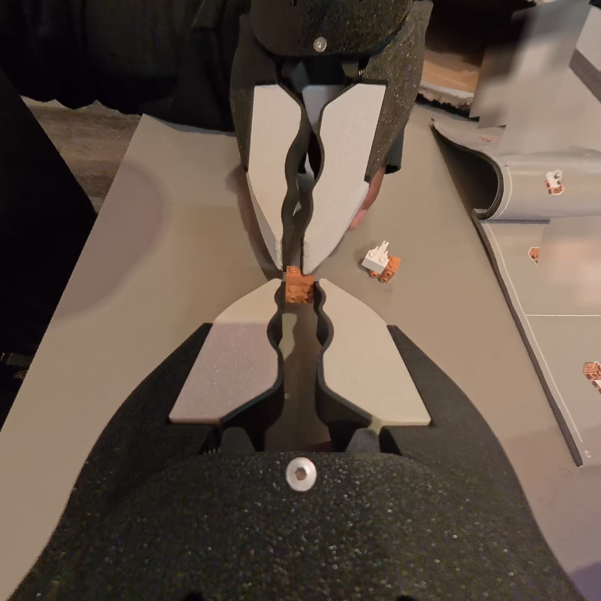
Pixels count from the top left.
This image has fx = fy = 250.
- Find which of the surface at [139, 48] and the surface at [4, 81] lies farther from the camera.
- The surface at [139, 48].
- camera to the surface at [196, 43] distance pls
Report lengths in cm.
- Approx. 20 cm.
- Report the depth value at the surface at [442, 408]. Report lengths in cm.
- Approx. 7 cm.
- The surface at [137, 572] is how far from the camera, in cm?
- Approx. 4 cm.
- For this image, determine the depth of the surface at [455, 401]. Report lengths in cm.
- Approx. 7 cm.
